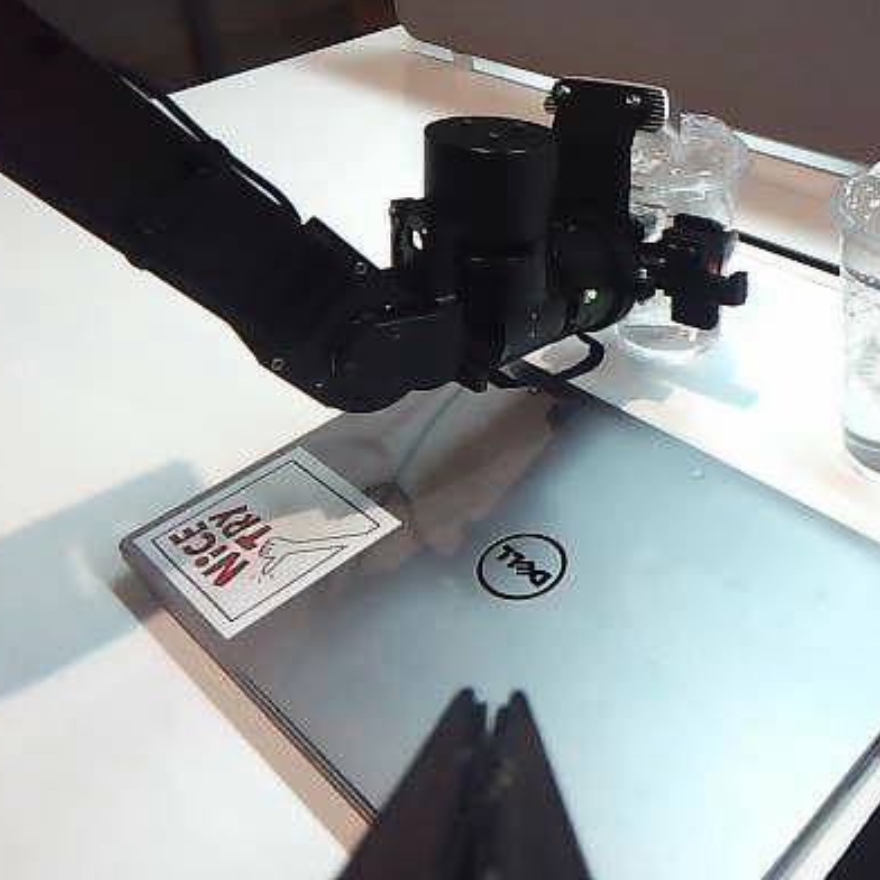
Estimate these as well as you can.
hand lateral shift for the silver Dell laptop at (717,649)	Right: 5.4 cm.
the silver Dell laptop ahead of fingertips along the tool axis	22.3 cm.
